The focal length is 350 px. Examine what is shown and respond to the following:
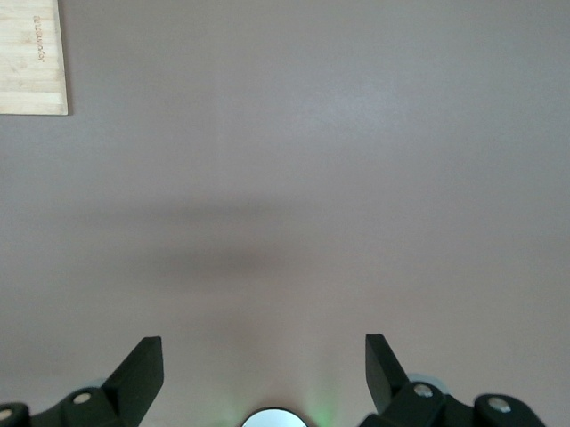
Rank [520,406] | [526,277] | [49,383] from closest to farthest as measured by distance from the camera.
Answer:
1. [520,406]
2. [526,277]
3. [49,383]

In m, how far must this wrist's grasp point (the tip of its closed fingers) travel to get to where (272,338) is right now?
0.542

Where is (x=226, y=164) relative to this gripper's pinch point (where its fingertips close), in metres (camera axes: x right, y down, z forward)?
(-0.096, -0.150, 0.447)

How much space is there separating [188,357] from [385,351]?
0.647 metres

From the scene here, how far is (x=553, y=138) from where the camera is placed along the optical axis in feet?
1.939

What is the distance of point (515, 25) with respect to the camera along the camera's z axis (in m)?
0.558

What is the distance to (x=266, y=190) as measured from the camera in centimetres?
61.9

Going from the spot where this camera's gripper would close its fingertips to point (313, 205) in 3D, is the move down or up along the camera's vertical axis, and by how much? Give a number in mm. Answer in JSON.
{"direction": "up", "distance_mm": 78}

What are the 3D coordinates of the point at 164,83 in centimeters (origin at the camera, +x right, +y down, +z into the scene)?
(-21.0, -22.6, 58.6)

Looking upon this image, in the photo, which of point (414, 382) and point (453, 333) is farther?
point (453, 333)

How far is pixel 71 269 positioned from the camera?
65.5cm

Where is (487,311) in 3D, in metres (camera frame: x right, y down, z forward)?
(0.384, 0.186, 0.654)

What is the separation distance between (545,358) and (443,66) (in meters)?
0.593

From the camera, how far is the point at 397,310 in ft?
2.158

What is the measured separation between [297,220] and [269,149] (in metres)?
0.136

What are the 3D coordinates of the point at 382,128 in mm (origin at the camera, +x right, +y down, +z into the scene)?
(165, -149, 594)

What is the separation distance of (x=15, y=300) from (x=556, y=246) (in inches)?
40.70

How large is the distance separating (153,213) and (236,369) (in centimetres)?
34.9

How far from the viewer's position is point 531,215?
617mm

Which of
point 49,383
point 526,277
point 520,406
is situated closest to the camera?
point 520,406

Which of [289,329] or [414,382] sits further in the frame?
[289,329]

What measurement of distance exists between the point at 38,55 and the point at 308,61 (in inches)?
17.66

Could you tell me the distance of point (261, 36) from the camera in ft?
1.868

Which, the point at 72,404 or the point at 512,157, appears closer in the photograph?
the point at 72,404

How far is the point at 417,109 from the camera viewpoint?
587 millimetres

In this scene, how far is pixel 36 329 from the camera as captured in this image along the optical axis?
0.681 m

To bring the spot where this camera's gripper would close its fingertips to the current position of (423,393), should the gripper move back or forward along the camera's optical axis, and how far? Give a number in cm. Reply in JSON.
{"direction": "back", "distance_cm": 6.2}
